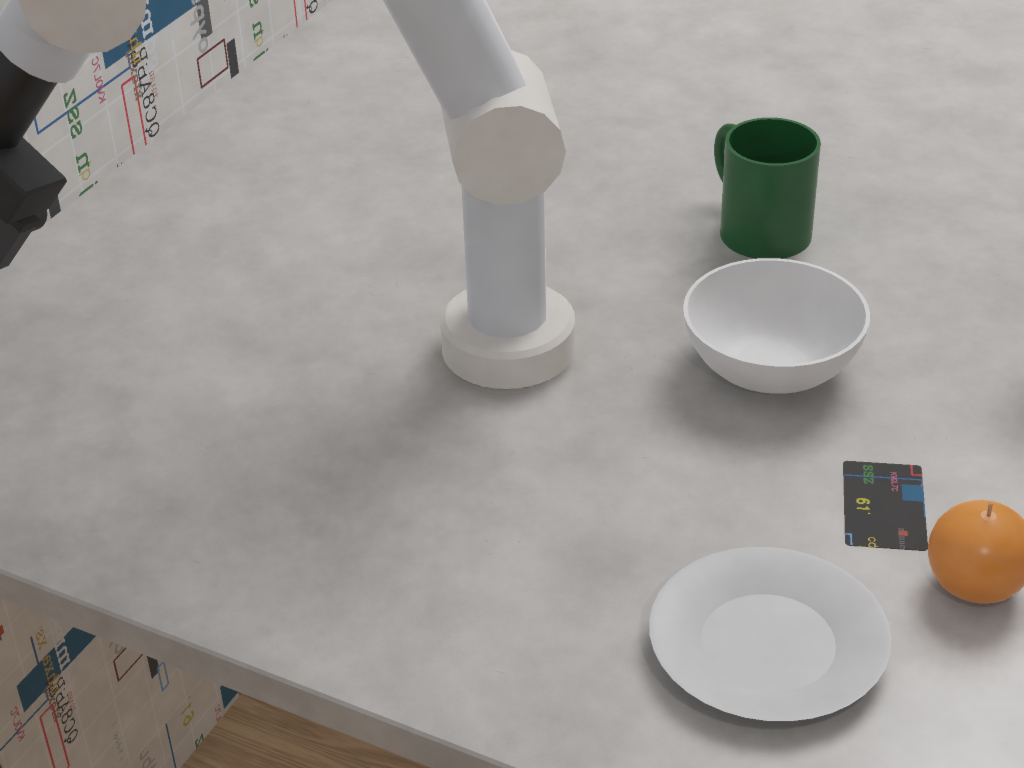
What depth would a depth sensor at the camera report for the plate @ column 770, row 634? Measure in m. Approximately 1.10m
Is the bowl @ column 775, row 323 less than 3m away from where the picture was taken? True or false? True
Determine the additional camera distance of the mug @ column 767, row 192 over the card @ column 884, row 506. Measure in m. Approximately 0.20m
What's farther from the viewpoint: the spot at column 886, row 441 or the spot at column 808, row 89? The spot at column 808, row 89
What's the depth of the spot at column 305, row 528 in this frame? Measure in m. Approximately 1.20m
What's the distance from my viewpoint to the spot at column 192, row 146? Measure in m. Approximately 1.60m
